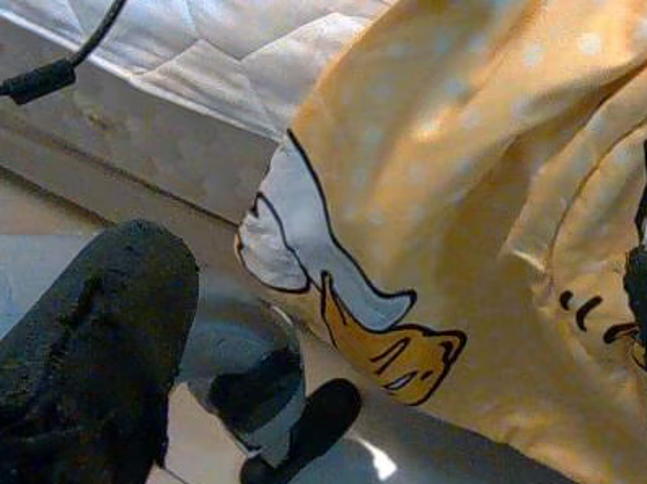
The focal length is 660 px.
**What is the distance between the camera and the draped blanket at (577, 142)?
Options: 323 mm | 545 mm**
323 mm

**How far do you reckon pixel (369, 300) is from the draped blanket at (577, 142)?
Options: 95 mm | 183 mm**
183 mm

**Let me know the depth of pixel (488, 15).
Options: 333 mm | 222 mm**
333 mm

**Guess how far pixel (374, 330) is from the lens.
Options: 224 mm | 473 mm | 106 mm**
473 mm

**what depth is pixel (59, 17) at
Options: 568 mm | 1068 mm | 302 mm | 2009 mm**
568 mm

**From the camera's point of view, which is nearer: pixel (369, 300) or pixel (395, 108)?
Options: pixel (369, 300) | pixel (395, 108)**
pixel (395, 108)

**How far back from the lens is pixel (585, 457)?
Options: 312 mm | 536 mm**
536 mm

